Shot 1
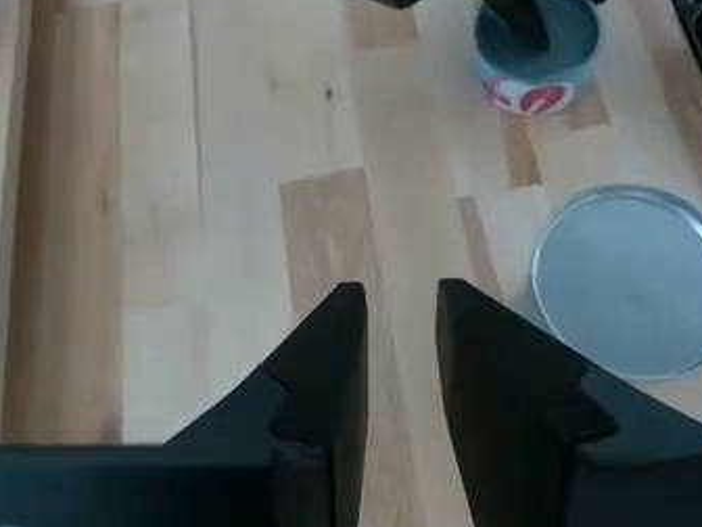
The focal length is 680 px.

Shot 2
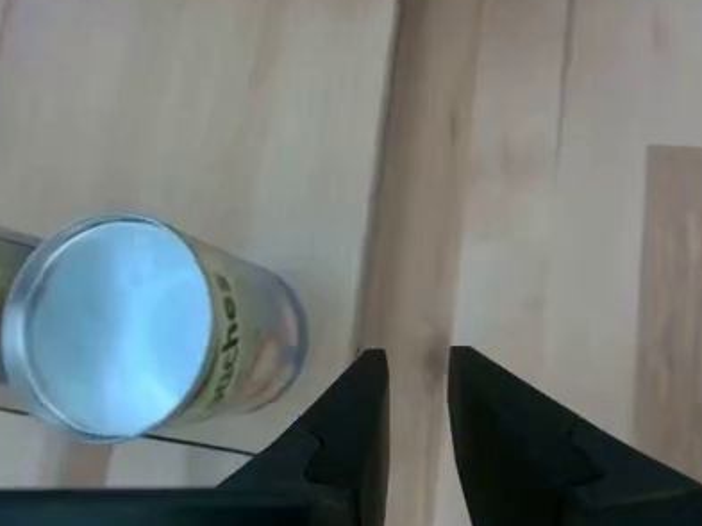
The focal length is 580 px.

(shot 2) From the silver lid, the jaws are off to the right as seen in the photo.
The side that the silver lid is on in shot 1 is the right.
